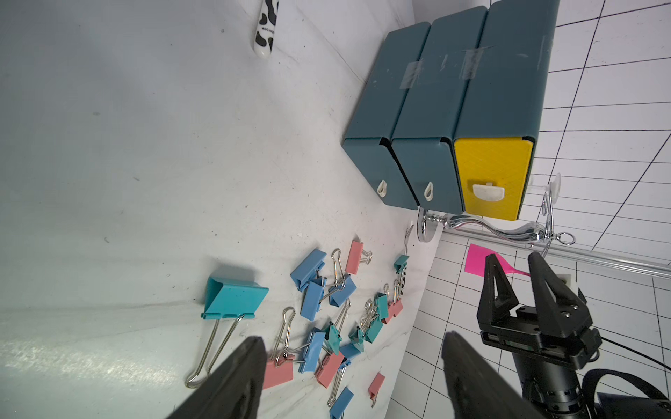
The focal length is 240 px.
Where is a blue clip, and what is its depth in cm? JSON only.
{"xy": [311, 265], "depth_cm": 30.7}
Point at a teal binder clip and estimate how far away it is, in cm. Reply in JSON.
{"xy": [234, 299], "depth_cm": 21.6}
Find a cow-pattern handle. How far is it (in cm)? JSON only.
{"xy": [264, 37], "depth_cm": 21.0}
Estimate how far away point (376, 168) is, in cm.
35.7
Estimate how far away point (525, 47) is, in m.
0.246
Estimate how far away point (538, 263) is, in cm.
22.4
